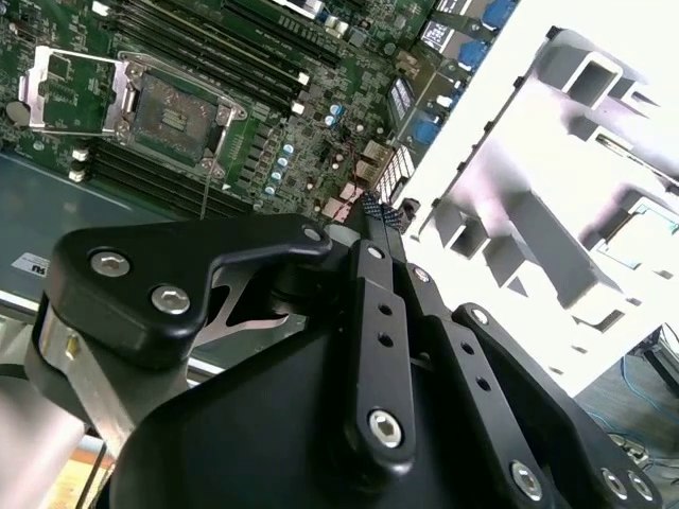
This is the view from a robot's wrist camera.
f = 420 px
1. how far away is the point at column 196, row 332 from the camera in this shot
0.072 m
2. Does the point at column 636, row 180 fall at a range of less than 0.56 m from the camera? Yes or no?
Yes
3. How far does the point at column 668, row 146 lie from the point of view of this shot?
0.347 m
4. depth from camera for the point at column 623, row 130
0.342 m
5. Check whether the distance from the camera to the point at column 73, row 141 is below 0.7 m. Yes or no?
Yes
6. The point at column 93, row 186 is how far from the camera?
0.367 m
